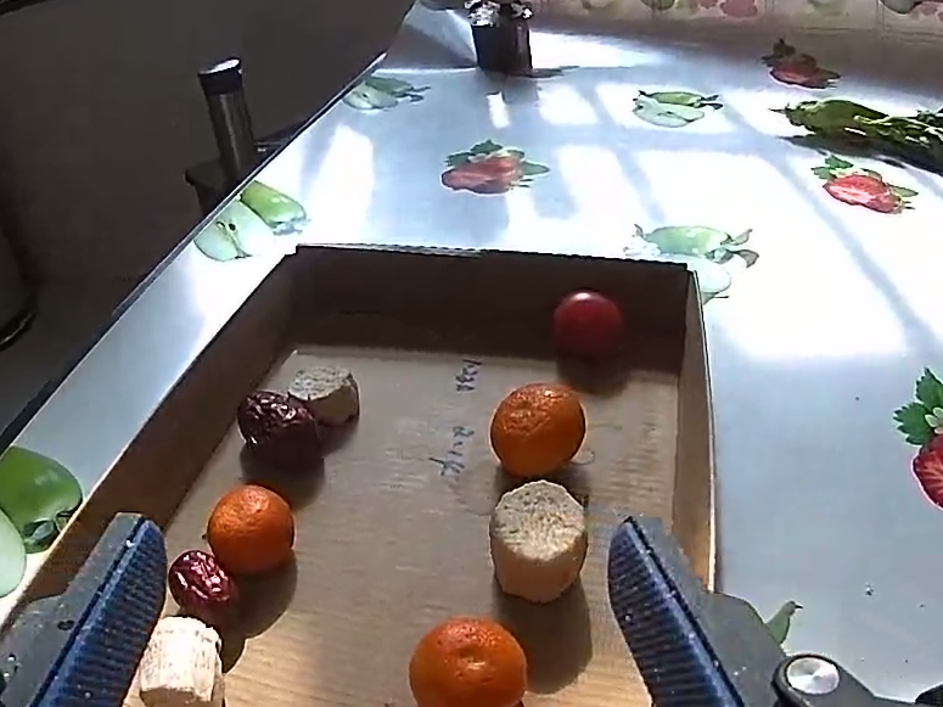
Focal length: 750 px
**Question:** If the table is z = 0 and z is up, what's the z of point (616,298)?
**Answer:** 2 cm

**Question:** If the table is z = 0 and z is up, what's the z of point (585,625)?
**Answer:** 0 cm

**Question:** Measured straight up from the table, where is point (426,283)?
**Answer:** 2 cm

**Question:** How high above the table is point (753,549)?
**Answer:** 0 cm

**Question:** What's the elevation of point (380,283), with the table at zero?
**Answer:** 2 cm

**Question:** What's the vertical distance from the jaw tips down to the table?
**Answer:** 11 cm

